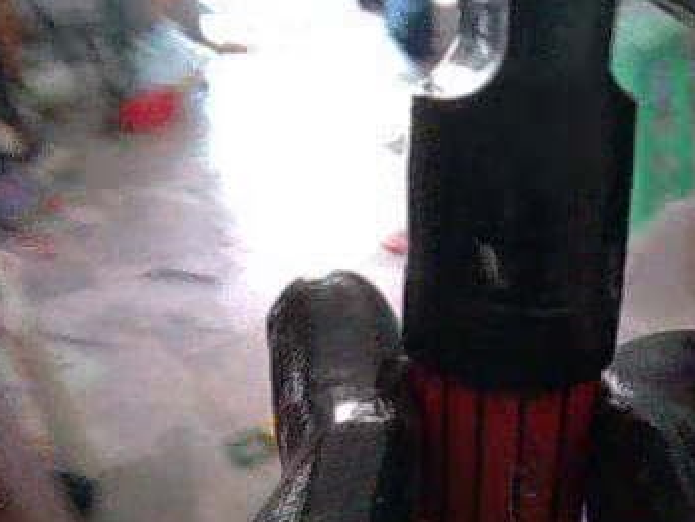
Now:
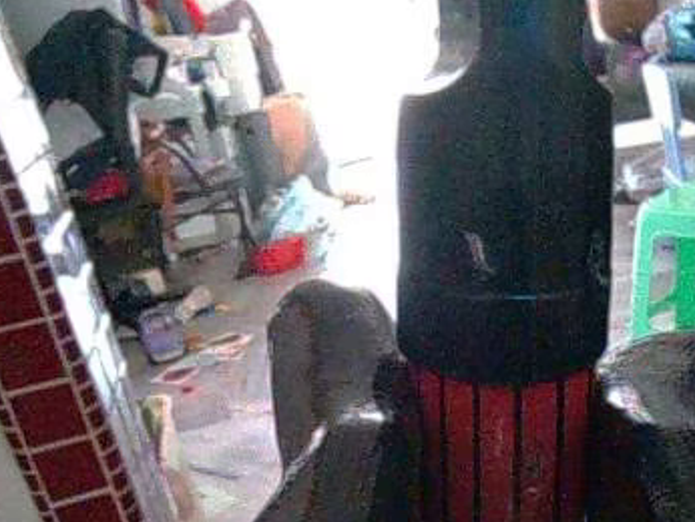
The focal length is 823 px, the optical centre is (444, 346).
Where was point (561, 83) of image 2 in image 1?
on the gripper
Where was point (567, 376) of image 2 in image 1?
on the gripper
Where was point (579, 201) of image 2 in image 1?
on the gripper
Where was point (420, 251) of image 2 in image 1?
on the gripper
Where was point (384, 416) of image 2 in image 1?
on the gripper
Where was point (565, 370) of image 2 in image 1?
on the gripper
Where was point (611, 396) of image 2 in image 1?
on the gripper
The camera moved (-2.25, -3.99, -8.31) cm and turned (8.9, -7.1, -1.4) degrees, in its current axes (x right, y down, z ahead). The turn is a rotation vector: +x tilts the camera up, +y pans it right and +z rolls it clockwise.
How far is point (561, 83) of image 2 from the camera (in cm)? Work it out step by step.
In image 1: it moves with the camera, so can't triangulate
Estimated depth ≈ 7.3 cm
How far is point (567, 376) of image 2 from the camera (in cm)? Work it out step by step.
In image 1: it moves with the camera, so can't triangulate
Estimated depth ≈ 8.4 cm
